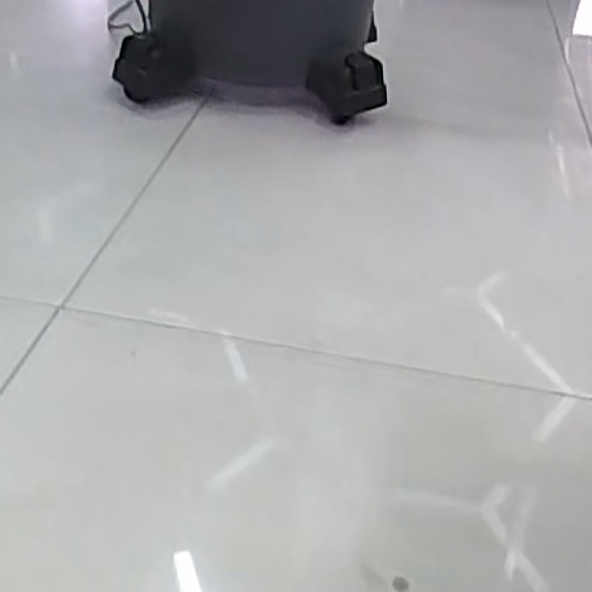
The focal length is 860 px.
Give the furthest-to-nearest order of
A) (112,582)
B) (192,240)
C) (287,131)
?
(287,131)
(192,240)
(112,582)

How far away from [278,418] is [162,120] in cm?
61.0

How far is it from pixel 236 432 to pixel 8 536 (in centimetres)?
19.8

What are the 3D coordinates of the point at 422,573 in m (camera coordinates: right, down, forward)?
(0.093, 0.201, 0.651)

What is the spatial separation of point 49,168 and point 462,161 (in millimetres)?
572

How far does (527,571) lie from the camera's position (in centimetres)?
64.7

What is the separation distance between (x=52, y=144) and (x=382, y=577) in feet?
2.504

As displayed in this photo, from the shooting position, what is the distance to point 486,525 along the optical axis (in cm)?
69.2

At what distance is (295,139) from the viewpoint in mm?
1222

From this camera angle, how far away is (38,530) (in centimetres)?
65.6

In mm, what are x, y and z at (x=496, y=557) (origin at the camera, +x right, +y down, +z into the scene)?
(150, 194, 664)

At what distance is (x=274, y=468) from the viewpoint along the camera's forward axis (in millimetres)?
730

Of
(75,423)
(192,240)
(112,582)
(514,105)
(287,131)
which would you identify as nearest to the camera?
(112,582)

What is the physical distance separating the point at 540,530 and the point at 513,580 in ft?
0.193

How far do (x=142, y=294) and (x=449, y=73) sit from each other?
3.137 ft

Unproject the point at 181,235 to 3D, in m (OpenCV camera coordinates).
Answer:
(-0.133, -0.070, 0.999)

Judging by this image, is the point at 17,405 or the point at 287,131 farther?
the point at 287,131

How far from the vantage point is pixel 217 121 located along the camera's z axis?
1239 millimetres

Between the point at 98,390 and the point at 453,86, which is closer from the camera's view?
the point at 98,390

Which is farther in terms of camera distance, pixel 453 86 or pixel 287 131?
pixel 453 86

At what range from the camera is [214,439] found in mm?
742

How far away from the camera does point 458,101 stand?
145.6 centimetres

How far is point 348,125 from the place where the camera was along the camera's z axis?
125.7 centimetres
